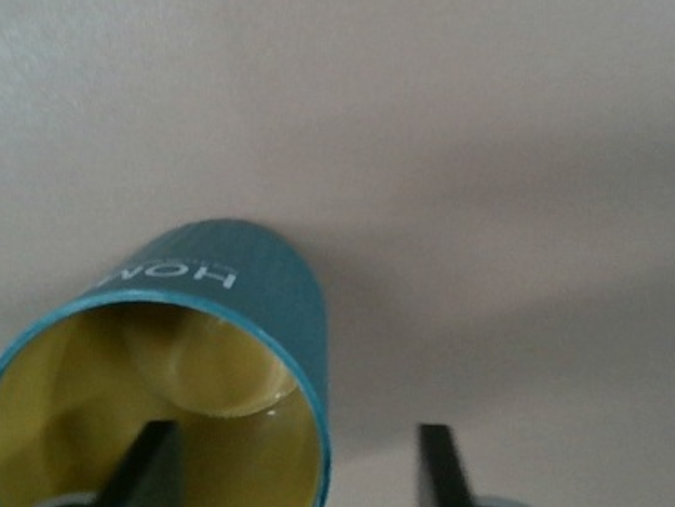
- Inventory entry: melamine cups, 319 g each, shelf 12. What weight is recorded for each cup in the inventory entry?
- Each cup is recorded as 319 g.
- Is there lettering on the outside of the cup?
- Yes, there is.
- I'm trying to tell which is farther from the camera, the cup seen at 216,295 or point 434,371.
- Point 434,371.
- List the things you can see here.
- A cup, a plain pale surface and the dark tips of a gripper.
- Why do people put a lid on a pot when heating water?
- The lid keeps heat in, so the water boils sooner.
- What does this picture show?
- A teal cup with a yellow inside lies on its side on a plain pale surface, with dark gripper fingers at the bottom edge.
